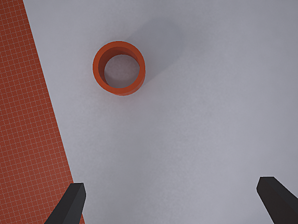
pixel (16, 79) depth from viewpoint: 1124 mm
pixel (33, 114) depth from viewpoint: 1128 mm
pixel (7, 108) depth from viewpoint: 1126 mm
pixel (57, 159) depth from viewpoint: 1132 mm
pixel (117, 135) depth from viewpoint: 386 mm
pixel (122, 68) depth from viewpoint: 384 mm
